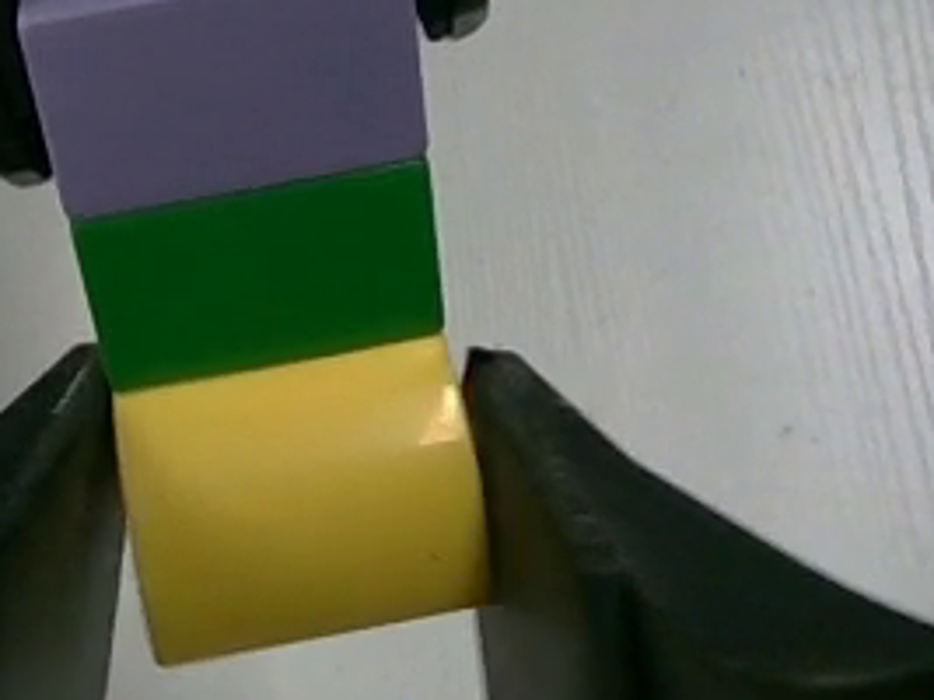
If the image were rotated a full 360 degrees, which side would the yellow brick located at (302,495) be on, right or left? left
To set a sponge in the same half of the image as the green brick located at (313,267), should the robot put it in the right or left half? left
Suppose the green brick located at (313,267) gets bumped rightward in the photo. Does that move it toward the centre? yes
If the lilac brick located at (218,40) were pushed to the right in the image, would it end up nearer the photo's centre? yes
